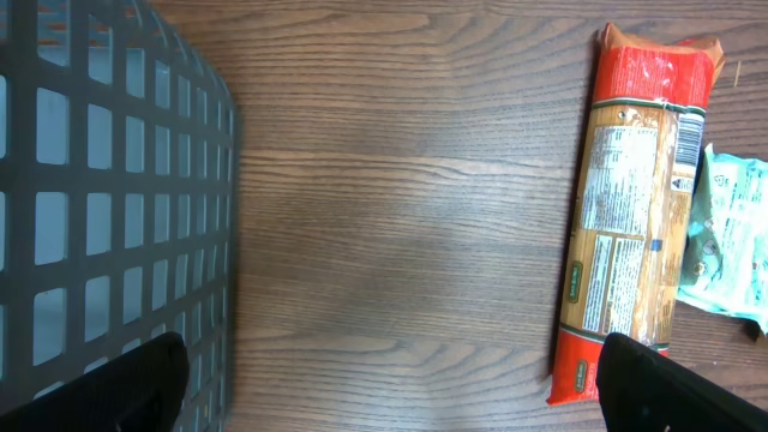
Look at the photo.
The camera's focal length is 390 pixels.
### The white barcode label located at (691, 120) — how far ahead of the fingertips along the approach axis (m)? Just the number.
0.221

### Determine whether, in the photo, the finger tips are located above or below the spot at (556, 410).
above

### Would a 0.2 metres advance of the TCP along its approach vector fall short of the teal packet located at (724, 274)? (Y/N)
N

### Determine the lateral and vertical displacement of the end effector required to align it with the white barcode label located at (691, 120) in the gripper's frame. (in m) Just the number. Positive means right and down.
(0.229, -0.010)

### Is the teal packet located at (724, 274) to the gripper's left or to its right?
right

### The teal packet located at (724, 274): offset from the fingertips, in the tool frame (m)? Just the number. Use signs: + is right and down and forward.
(0.257, 0.095, 0.173)

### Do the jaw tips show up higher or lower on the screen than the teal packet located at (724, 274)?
lower

